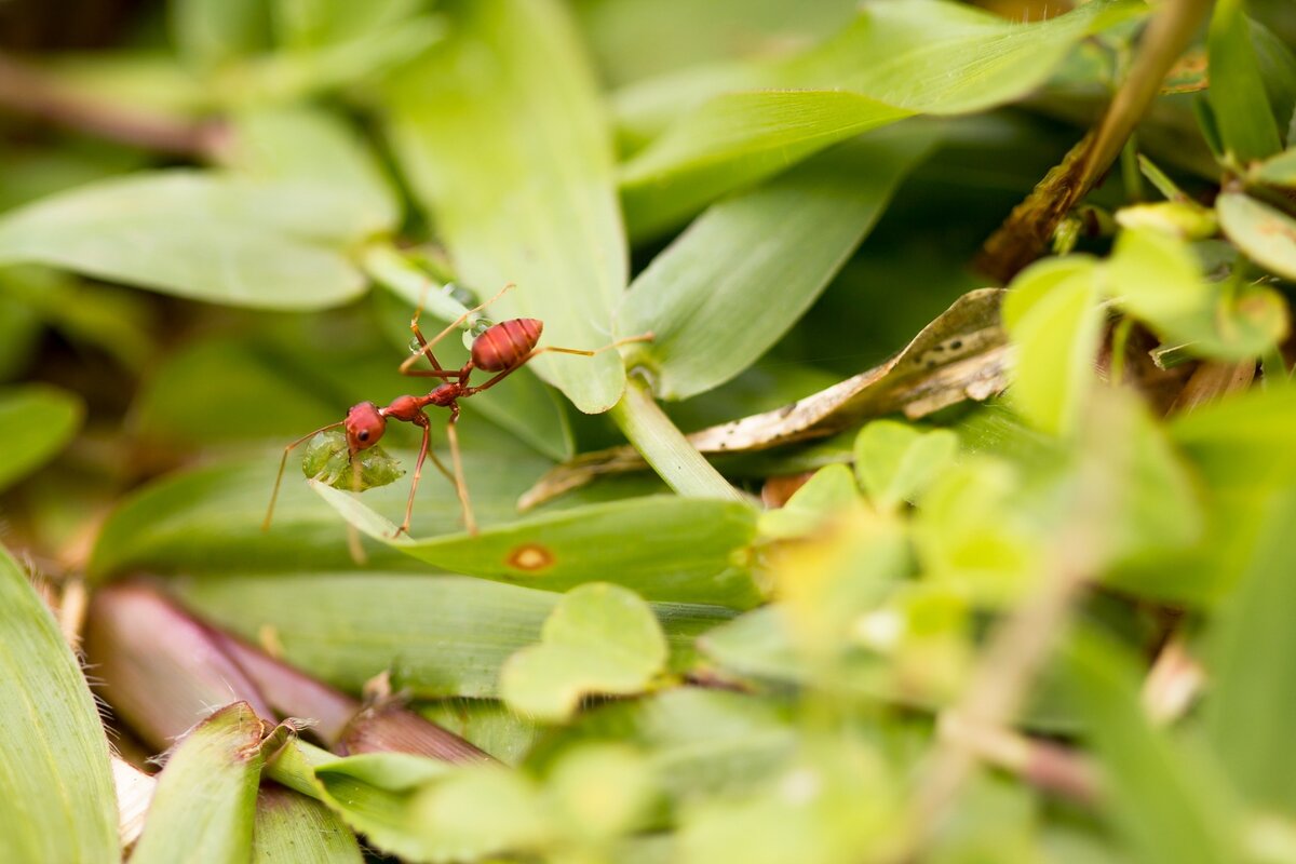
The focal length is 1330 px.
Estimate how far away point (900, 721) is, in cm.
4.2
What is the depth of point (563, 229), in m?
0.065
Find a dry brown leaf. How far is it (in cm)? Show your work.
Position in the image: (849, 401)
Endpoints: (518, 505), (1004, 342)
Size in pixels = √((1004 - 518)² + (505 - 342)²) = 513 px
Physical size ≈ 2.1 cm
Depth = focal length · physical size / size in pixels = 1330 · 2.1 / 513 = 5.4 cm
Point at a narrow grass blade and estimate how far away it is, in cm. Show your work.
Position in the image: (406, 625)
Endpoints: (173, 586), (728, 618)
Size in pixels = √((728 - 173)² + (618 - 586)²) = 556 px
Physical size ≈ 2.5 cm
Depth = focal length · physical size / size in pixels = 1330 · 2.5 / 556 = 6.0 cm
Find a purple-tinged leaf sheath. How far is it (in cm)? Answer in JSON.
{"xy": [161, 664], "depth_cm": 6.3}
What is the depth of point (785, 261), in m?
0.060
